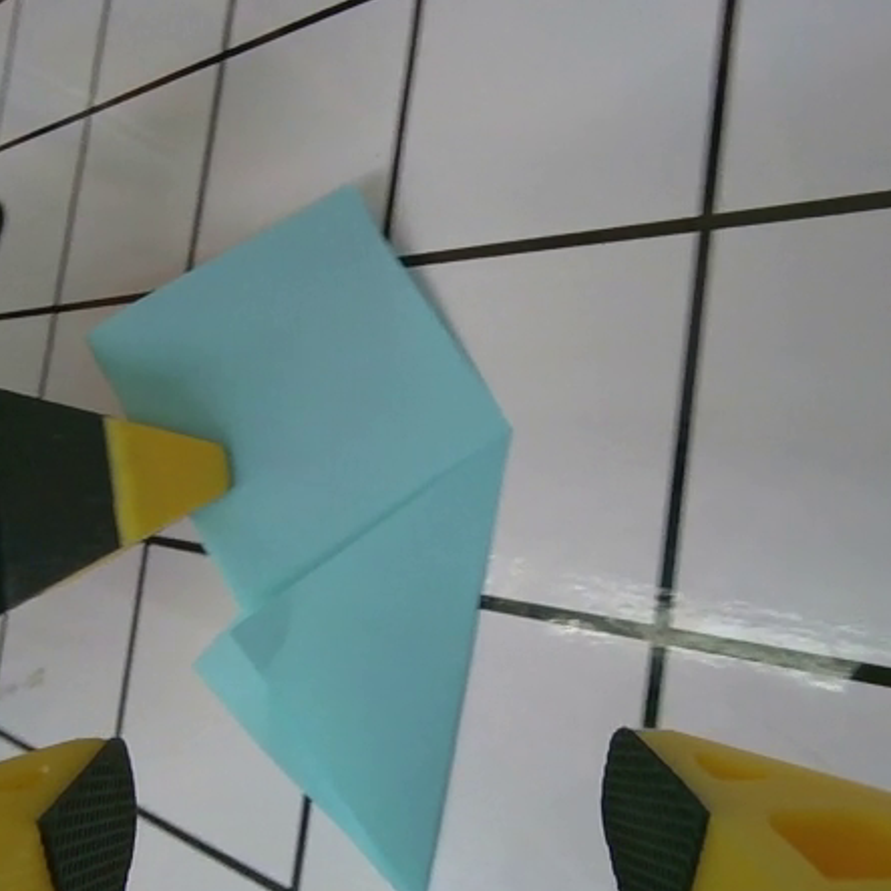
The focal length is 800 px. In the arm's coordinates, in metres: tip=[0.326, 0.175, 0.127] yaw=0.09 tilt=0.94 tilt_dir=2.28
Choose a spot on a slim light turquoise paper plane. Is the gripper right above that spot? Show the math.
Slim light turquoise paper plane: pixel (300, 352)
Going straight down, the gripper lands at: (683, 726)
Error right in the image ≈ -0.093 m
Error up in the image ≈ 0.109 m
Image right, in the arm's axes = (cos(yaw), sin(yaw)) = (cos(0.09), sin(0.09)) = (0.996, 0.090)
Image up, in the arm's axes = (-sin(yaw), cos(yaw)) = (-0.090, 0.996)
Move = error right × image right + error up × image up = -0.093 × (0.996, 0.090) + 0.109 × (-0.090, 0.996) = (-0.102, 0.100) m
New position = tip + move = (0.326, 0.175) + (-0.102, 0.100) = (0.224, 0.275) m
Length of the move = √((-0.102)² + 0.100²) = 0.143 m
Lined up (within 0.02 m)? 0.143 ≥ 0.02, so no
